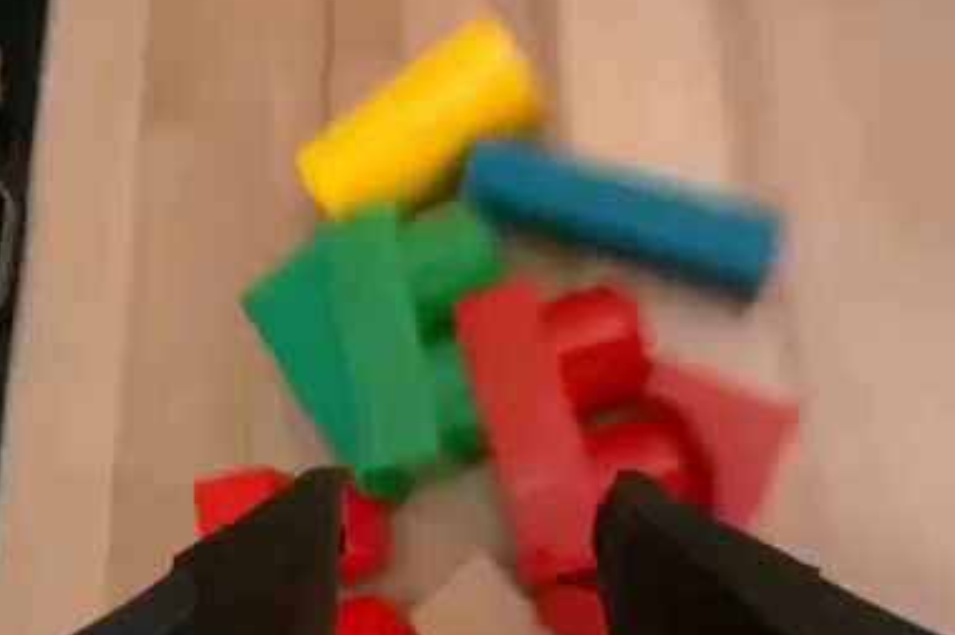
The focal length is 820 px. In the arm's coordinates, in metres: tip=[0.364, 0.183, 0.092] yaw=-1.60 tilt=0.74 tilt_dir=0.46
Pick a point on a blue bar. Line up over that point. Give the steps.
Blue bar: pixel (623, 217)
Where the gripper would land: (573, 527)
Error right in the picture ≈ 0.014 m
Error up in the picture ≈ 0.067 m
Picture right, in the arm's axes = (cos(yaw), sin(yaw)) = (cos(-1.60), sin(-1.60)) = (-0.029, -1.000)
Picture up, in the arm's axes = (-sin(yaw), cos(yaw)) = (1.000, -0.029)
Move = error right × picture right + error up × picture up = 0.014 × (-0.029, -1.000) + 0.067 × (1.000, -0.029) = (0.067, -0.016) m
Goal = tip + move = (0.364, 0.183) + (0.067, -0.016) = (0.431, 0.167) m
Distance to move = √(0.067² + (-0.016)²) = 0.069 m
Already lined up (within 0.02 m)? 0.069 ≥ 0.02, so no
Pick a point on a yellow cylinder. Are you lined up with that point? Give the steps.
Yellow cylinder: pixel (422, 114)
Where the gripper would land: (573, 527)
Error right in the picture ≈ -0.030 m
Error up in the picture ≈ 0.098 m
Picture right, in the arm's axes = (cos(yaw), sin(yaw)) = (cos(-1.60), sin(-1.60)) = (-0.029, -1.000)
Picture up, in the arm's axes = (-sin(yaw), cos(yaw)) = (1.000, -0.029)
Move = error right × picture right + error up × picture up = -0.030 × (-0.029, -1.000) + 0.098 × (1.000, -0.029) = (0.099, 0.027) m
Goal = tip + move = (0.364, 0.183) + (0.099, 0.027) = (0.463, 0.210) m
Distance to move = √(0.099² + 0.027²) = 0.103 m
Lined up (within 0.02 m)? 0.103 ≥ 0.02, so no
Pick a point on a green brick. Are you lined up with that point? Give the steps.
Green brick: pixel (364, 351)
Where the gripper would land: (573, 527)
Error right in the picture ≈ -0.043 m
Error up in the picture ≈ 0.040 m
Picture right, in the arm's axes = (cos(yaw), sin(yaw)) = (cos(-1.60), sin(-1.60)) = (-0.029, -1.000)
Picture up, in the arm's axes = (-sin(yaw), cos(yaw)) = (1.000, -0.029)
Move = error right × picture right + error up × picture up = -0.043 × (-0.029, -1.000) + 0.040 × (1.000, -0.029) = (0.041, 0.042) m
Goal = tip + move = (0.364, 0.183) + (0.041, 0.042) = (0.405, 0.225) m
Distance to move = √(0.041² + 0.042²) = 0.059 m
Lined up (within 0.02 m)? 0.059 ≥ 0.02, so no
